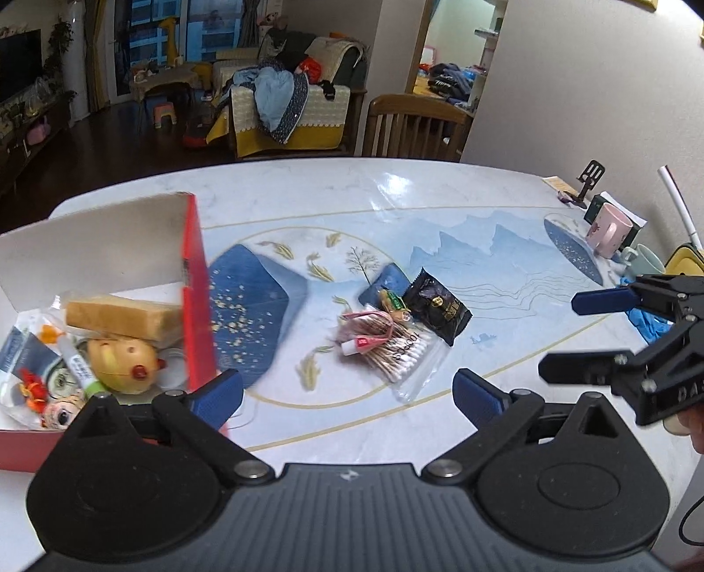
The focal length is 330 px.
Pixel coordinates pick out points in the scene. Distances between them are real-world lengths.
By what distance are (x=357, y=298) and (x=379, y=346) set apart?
0.254 feet

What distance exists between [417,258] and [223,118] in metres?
1.81

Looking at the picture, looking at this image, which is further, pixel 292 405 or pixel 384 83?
pixel 384 83

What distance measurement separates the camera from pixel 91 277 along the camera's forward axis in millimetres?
279

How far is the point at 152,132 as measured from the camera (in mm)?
2383

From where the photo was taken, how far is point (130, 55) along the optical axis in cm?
277.1

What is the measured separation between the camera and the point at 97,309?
21.0cm

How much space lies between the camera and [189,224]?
0.780 feet

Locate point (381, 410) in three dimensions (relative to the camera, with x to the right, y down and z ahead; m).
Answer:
(0.028, 0.102, 0.272)

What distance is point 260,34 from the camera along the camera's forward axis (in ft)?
10.70

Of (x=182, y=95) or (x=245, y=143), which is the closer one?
(x=245, y=143)

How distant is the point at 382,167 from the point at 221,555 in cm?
63.6

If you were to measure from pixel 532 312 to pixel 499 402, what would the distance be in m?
0.35

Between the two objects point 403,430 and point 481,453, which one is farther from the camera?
point 403,430

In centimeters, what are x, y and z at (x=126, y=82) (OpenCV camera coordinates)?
(-303.0, -287.3, 300.2)

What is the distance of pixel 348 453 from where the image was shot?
0.24 metres

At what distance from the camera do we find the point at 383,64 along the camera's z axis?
1.73 metres

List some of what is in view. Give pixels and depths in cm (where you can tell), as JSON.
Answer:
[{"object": "yellow toy", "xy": [126, 363], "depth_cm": 20.2}, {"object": "red box", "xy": [196, 308]}, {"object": "marker pen", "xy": [79, 365], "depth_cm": 20.8}, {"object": "small yellow-green sweet", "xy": [392, 302], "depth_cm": 32.6}, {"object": "black sachet", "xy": [438, 306], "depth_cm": 32.5}, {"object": "wrapped cake slice", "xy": [123, 317], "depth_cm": 21.3}]
